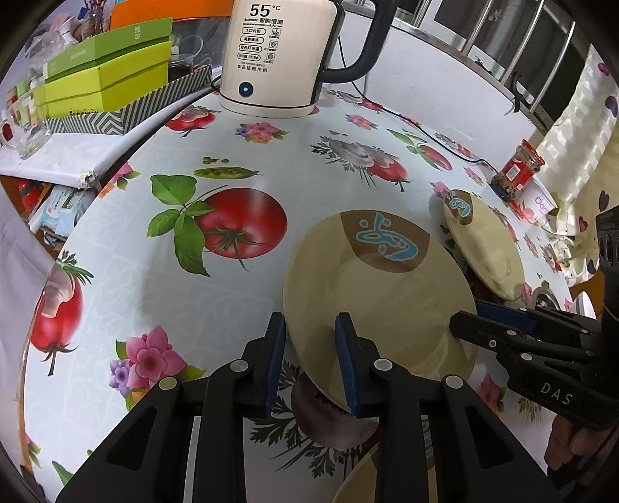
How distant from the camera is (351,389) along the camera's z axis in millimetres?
72

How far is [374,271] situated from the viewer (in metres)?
0.159

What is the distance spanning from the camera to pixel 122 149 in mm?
195

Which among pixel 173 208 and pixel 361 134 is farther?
pixel 361 134

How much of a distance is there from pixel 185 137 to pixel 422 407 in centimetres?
28.5

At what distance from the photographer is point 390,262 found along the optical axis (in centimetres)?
16.5

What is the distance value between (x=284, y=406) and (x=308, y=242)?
97 millimetres

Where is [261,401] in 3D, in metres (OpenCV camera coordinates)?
(-0.014, 0.044, 0.063)

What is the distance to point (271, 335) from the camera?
3.82 inches

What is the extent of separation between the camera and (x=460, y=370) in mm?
124

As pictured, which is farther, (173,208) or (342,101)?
(342,101)

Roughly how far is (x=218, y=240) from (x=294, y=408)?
115mm

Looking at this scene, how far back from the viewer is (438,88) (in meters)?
0.412

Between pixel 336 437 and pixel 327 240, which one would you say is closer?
pixel 336 437

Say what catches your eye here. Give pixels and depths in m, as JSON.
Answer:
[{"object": "cream kettle", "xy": [278, 58], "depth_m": 0.197}]

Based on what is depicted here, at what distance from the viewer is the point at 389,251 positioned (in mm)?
168

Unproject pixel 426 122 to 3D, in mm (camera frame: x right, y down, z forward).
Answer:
(313, -365, 494)

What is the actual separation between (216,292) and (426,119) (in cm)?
64.1
